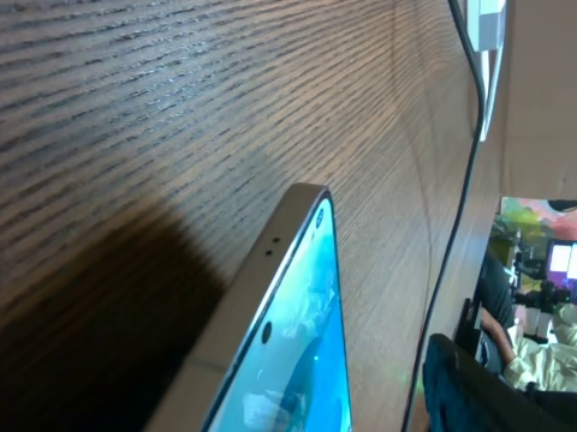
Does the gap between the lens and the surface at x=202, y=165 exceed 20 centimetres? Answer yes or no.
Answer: no
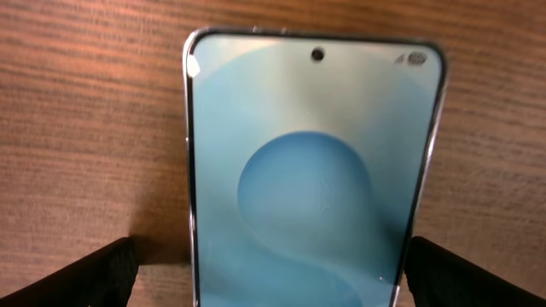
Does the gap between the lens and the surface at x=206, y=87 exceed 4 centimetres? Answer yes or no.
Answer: yes
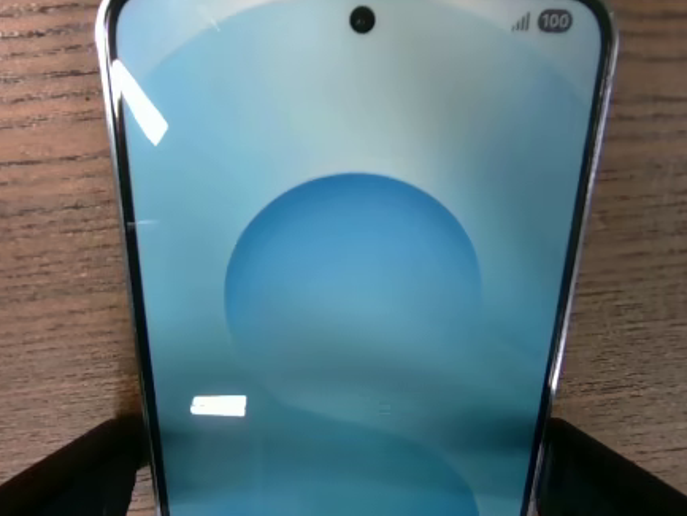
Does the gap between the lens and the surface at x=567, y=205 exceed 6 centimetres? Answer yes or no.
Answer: yes
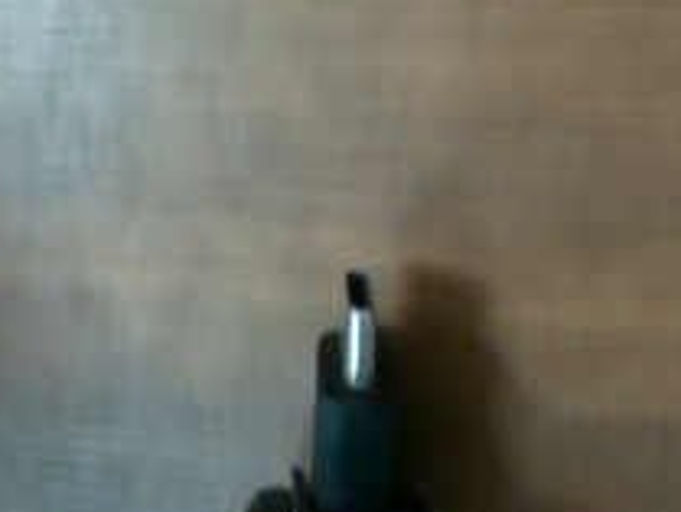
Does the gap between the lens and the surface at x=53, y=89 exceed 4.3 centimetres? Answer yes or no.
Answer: yes
